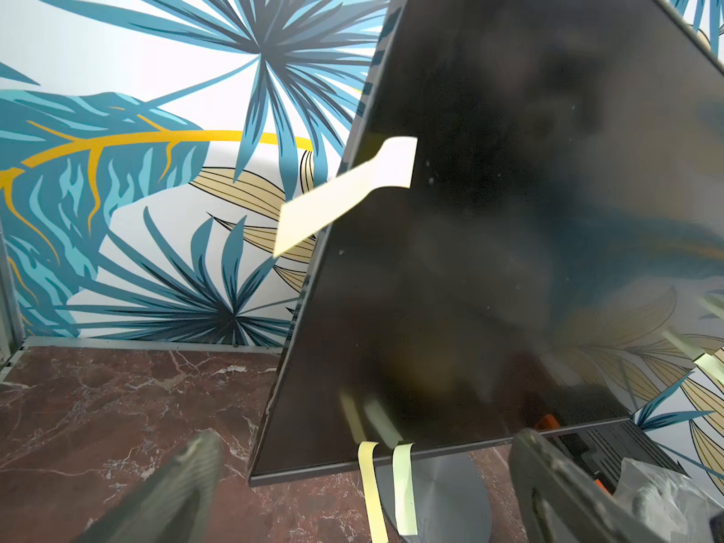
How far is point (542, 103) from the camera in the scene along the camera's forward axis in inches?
5.16

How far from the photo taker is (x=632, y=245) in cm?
21.4

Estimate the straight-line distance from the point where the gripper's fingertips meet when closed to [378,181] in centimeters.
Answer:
9.2

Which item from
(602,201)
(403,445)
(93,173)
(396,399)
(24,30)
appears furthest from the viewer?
(93,173)

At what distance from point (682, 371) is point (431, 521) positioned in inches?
16.68

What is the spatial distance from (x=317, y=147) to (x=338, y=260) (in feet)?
1.218

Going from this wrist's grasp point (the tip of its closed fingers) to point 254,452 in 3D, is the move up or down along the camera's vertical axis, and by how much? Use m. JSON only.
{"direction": "down", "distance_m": 0.082}

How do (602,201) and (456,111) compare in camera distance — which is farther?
(602,201)

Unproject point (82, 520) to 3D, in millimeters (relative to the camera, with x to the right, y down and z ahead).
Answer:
(-303, 252, 331)

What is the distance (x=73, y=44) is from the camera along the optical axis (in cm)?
34.0

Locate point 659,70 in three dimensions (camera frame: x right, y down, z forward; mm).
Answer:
(136, -86, 137)

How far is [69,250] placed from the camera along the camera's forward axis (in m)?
0.445

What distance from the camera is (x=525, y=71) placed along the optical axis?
0.396ft

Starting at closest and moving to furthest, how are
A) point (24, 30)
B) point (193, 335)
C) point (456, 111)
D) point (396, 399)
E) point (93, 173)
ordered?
point (456, 111)
point (396, 399)
point (24, 30)
point (93, 173)
point (193, 335)

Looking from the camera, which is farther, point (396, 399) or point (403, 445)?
point (403, 445)

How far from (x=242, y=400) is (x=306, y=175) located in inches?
14.21

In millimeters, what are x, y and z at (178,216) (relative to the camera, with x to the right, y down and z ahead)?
(-278, -78, 463)

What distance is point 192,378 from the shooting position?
1.664 feet

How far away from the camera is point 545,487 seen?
7.7cm

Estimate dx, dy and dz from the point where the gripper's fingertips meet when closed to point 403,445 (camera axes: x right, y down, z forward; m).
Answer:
(0.041, 0.113, 0.208)

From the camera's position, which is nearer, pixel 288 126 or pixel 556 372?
pixel 556 372

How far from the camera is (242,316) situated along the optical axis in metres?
0.585

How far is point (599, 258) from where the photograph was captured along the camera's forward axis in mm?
212

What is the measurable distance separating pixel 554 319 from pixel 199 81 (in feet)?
1.548

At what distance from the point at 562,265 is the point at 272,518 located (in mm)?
433

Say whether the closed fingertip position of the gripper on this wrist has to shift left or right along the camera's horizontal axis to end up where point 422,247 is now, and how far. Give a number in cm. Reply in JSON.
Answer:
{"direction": "right", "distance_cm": 3.1}

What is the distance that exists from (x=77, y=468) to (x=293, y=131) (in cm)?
48.4
